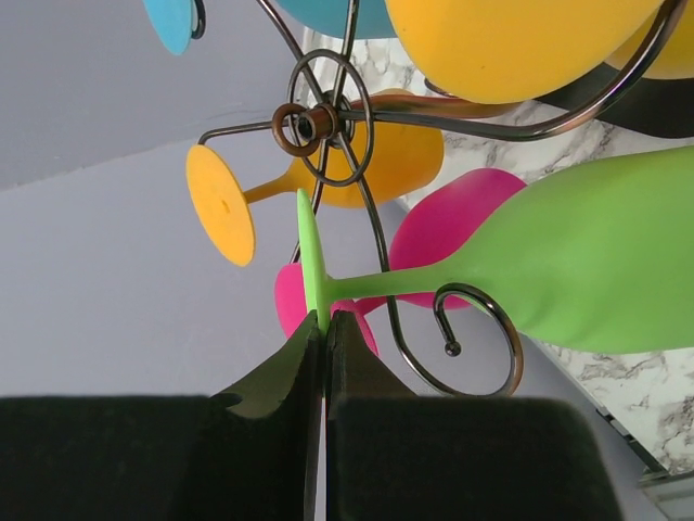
- further back: the surface at (x=458, y=277) or the surface at (x=46, y=208): the surface at (x=46, y=208)
- depth to the surface at (x=442, y=237): 0.25 metres
- the surface at (x=477, y=53) camera distance: 0.10 metres
- Euclidean the surface at (x=46, y=208)–the surface at (x=40, y=121): 0.10 metres
- camera distance the surface at (x=18, y=358) minus the surface at (x=461, y=477): 0.38 metres
- the surface at (x=40, y=121) depth: 0.50 metres
- the surface at (x=477, y=53) distance from the surface at (x=461, y=477): 0.10 metres
- distance between the surface at (x=18, y=358) and the surface at (x=458, y=277): 0.45 metres
